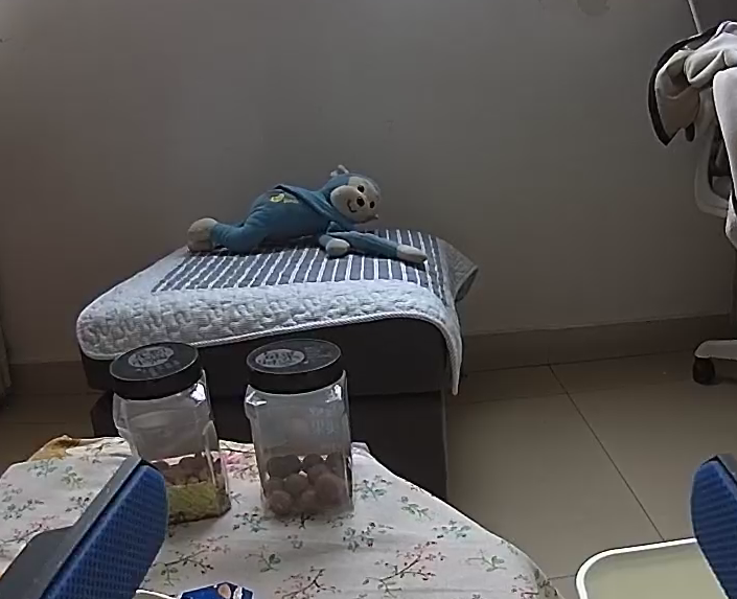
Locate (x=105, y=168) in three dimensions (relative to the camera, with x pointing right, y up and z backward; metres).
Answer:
(-0.625, 0.301, -1.412)

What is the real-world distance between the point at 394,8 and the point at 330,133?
1.026 feet

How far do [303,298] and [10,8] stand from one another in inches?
44.62

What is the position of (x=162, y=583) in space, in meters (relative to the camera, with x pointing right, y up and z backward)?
(-0.191, -0.256, -0.525)

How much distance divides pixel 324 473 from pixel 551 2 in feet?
3.89

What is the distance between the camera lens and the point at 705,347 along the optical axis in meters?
1.35

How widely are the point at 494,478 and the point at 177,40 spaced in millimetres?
1138

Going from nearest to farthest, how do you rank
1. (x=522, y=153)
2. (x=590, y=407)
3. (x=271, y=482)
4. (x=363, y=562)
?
1. (x=363, y=562)
2. (x=271, y=482)
3. (x=590, y=407)
4. (x=522, y=153)

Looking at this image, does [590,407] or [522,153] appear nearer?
[590,407]

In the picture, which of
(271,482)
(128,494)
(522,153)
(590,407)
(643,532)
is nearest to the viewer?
(128,494)

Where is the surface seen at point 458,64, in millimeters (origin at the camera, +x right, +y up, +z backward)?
(193, 522, -1358)

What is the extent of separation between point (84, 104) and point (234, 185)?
424 mm

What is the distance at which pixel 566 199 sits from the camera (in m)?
1.45

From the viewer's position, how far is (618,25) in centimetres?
132.5

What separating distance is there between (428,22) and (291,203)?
52.9cm

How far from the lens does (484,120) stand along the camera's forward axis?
1.39m

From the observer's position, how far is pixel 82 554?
0.09m

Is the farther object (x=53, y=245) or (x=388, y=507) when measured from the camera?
(x=53, y=245)

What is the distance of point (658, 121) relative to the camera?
1.21 m

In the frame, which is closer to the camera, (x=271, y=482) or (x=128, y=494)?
(x=128, y=494)

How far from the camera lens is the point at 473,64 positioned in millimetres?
1358

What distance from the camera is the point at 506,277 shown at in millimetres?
1501

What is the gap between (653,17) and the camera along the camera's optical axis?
4.314 ft
